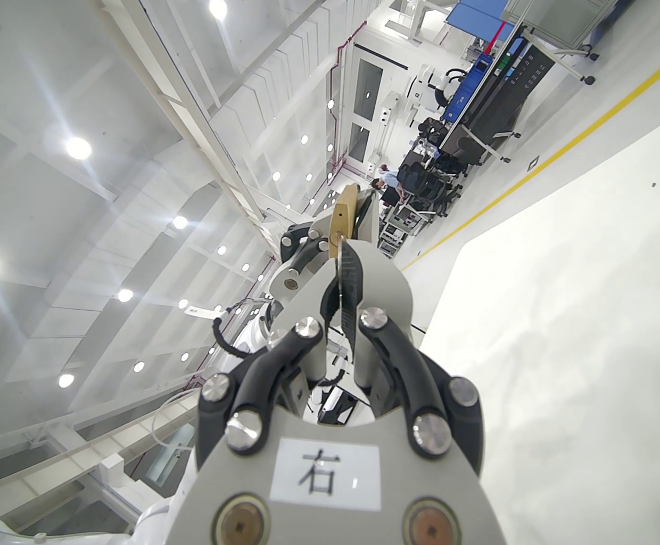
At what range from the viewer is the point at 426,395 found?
7.5cm

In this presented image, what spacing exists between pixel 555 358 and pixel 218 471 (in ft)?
1.095

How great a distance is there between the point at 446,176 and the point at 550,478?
5124mm

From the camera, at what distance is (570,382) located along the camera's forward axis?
9.20 inches

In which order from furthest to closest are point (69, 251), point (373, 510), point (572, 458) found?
point (69, 251)
point (572, 458)
point (373, 510)

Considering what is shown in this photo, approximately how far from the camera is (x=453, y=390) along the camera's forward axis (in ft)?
0.265

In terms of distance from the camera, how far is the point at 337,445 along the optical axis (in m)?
0.068

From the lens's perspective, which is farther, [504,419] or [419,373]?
[504,419]

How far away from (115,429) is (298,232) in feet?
22.318

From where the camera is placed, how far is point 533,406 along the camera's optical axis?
0.854ft

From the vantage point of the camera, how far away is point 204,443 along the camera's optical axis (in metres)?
0.072

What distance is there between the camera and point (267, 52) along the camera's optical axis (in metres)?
3.868

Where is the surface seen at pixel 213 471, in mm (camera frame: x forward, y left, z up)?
(63, 30, -51)

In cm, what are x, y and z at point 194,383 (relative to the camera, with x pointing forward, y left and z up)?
(675.8, 366.9, -297.5)

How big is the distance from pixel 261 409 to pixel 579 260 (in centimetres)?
38.9

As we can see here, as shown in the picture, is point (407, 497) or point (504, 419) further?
point (504, 419)

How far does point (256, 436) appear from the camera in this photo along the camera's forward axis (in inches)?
2.68

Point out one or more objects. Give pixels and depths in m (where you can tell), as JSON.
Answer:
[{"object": "brass lock", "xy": [341, 217], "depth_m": 0.233}, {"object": "key", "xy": [339, 278]}]
